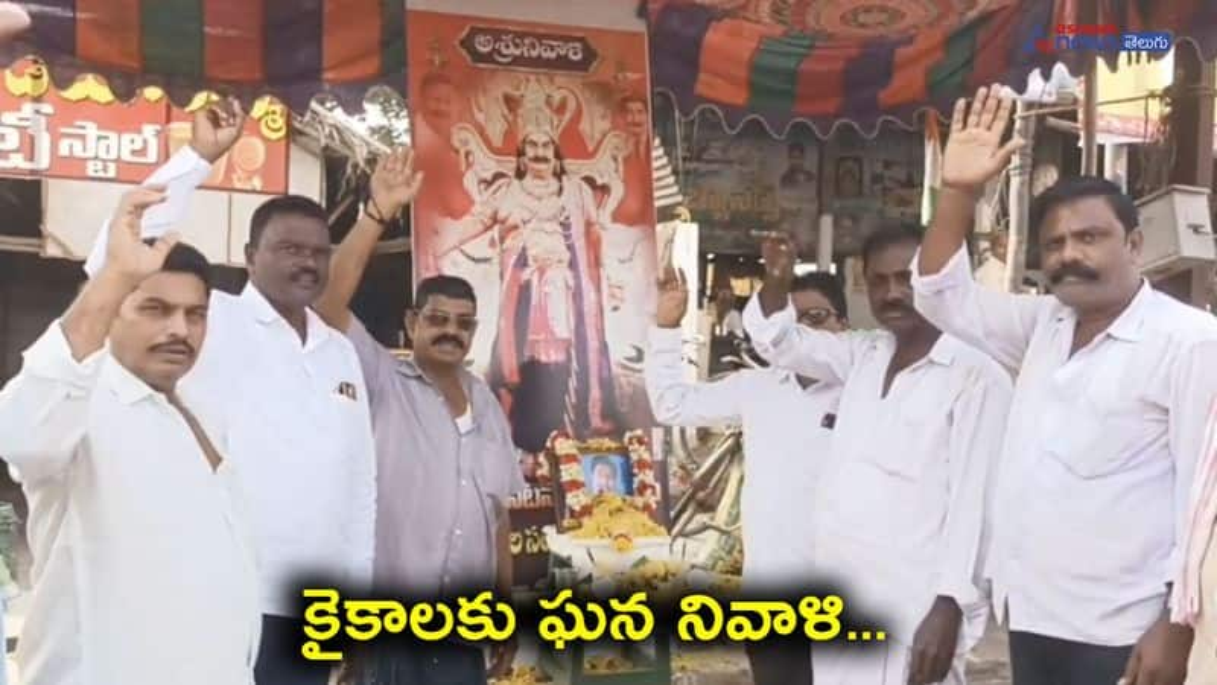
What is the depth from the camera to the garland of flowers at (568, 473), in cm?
443.0
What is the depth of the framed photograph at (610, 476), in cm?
446.1
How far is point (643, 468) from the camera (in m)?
4.51
